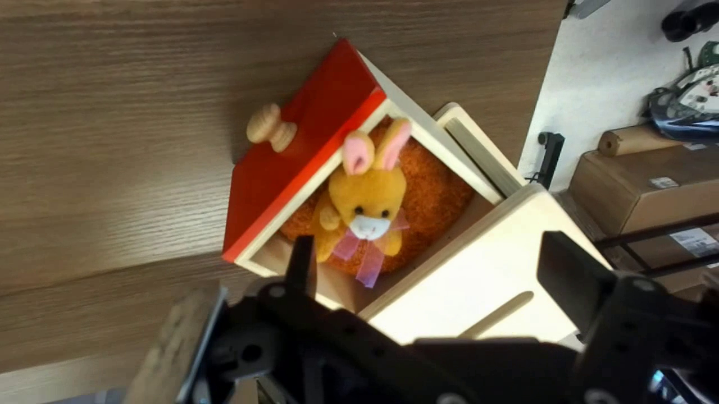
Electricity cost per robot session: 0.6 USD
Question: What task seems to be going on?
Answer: Handling a plush in a box

Question: The spot at pixel (x=323, y=129) and the point at (x=607, y=63): how much farther off is the second one, in millimeters?
Answer: 1111 mm.

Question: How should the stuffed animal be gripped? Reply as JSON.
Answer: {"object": "stuffed animal", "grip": "gentle", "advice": "Squeeze its soft body lightly and avoid pulling the ribbon"}

Question: I want to know how far the point at (x=589, y=304) is from the camera. Answer in millimeters.
Answer: 126 mm.

Question: Where along the depth axis is the small yellow-orange plush bunny at pixel (x=367, y=194), counting from the camera, in millimeters?
Answer: 190 mm.

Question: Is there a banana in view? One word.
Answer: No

Question: Okay, the point at (x=468, y=131) versus the point at (x=268, y=60): which one's closer to the camera?
Answer: The point at (x=268, y=60).

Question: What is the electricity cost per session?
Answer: The electricity cost per robot session is 0.6 USD.

